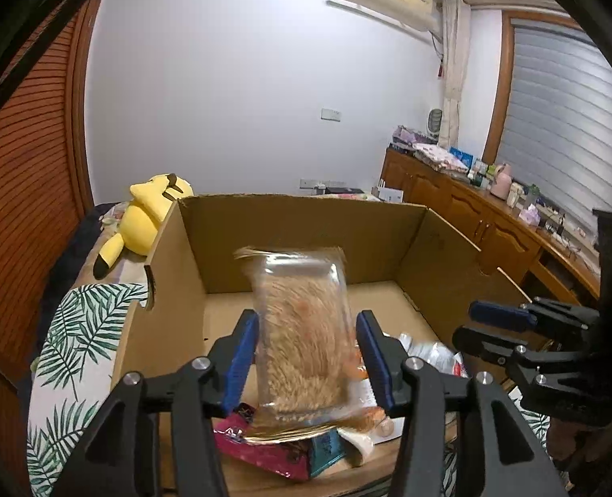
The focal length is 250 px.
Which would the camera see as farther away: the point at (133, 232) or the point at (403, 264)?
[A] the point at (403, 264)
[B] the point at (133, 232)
[B] the point at (133, 232)
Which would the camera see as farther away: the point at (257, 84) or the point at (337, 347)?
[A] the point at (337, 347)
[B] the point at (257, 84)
[B] the point at (257, 84)
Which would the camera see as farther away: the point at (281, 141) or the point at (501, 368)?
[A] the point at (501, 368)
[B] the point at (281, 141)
[B] the point at (281, 141)
